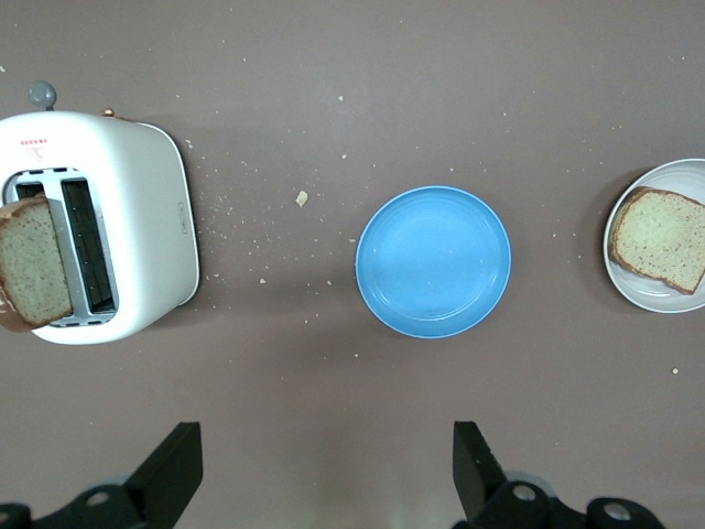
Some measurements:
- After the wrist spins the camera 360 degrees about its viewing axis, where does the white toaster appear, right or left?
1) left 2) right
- 1
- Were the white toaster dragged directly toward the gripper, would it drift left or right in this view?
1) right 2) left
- 1
